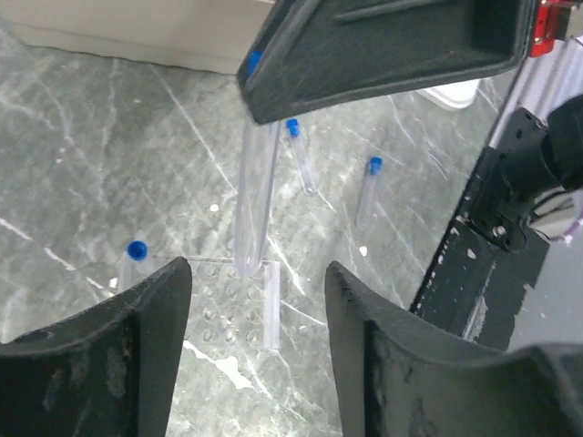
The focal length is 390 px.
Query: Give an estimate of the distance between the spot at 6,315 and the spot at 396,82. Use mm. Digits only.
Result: 338
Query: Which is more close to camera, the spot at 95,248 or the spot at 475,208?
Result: spot at 95,248
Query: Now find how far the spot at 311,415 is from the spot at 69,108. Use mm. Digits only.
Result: 361
